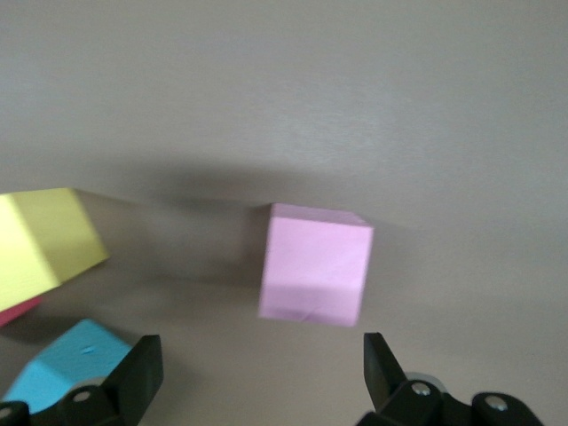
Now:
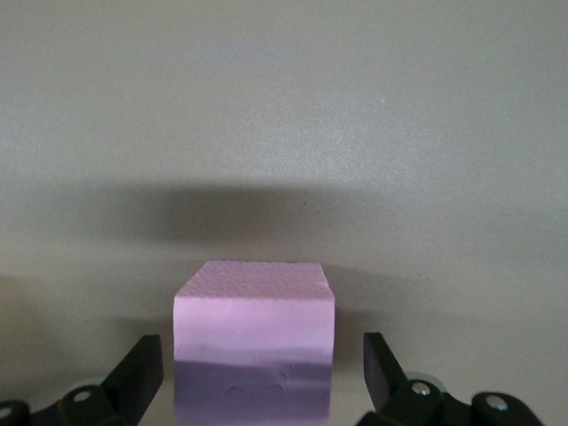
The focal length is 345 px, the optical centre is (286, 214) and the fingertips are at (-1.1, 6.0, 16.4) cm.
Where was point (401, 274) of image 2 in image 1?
[412, 227]
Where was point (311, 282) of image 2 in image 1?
[353, 220]
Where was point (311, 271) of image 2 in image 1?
[349, 215]
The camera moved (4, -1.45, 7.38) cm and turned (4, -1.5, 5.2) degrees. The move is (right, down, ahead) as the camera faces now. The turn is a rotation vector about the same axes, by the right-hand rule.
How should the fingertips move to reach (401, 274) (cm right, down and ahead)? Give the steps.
Match in image 1: (412, 227)
Lens distortion: small
With the camera's turn undone = (412, 227) rotated by (-4, 1.5, -5.2) degrees = (425, 239)
Disparity in y = 239 − 274 = -35 px
Pixels from centre = 239 − 214 = 25 px
Depth = (focal length × move down − pixels from centre × move ahead) ÷ disparity = (345 × (-1.45) − 25 × 7.38) ÷ (-35) = (-500.25 − 184.5) ÷ (-35) = -684.75 ÷ (-35) = 19.6 cm
Right of the camera = (x − centre x) × depth ÷ focal length = (401 − 286) × 19.6 ÷ 345 = 6.5 cm
Down from the camera = (y − centre y) × depth ÷ focal length = (274 − 214) × 19.6 ÷ 345 = 3.4 cm
Offset = (right, down, depth) − fingertips = (6.5, 3.4, 19.6) − (-1.1, 6.0, 16.4) = (7.6, -2.6, 3.2) cm
Between the fingers? no
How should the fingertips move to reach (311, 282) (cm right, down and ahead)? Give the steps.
Match in image 1: (353, 220)
Lens distortion: small
With the camera's turn undone = (353, 220) rotated by (-4, 1.5, -5.2) degrees = (364, 238)
Disparity in x = 364 − 311 = 53 px
Pixels from centre = 364 − 286 = 78 px
Depth = (focal length × move right − pixels from centre × move ahead) ÷ disparity = (345 × 4 − 78 × 7.38) ÷ 53 = (1380 − 575.64) ÷ 53 = 804.36 ÷ 53 = 15.2 cm
Right of the camera = (x − centre x) × depth ÷ focal length = (311 − 286) × 15.2 ÷ 345 = 1.1 cm
Down from the camera = (y − centre y) × depth ÷ focal length = (282 − 214) × 15.2 ÷ 345 = 3.0 cm
Offset = (right, down, depth) − fingertips = (1.1, 3.0, 15.2) − (-1.1, 6.0, 16.4) = (2.2, -3.0, -1.2) cm
Between the fingers? no
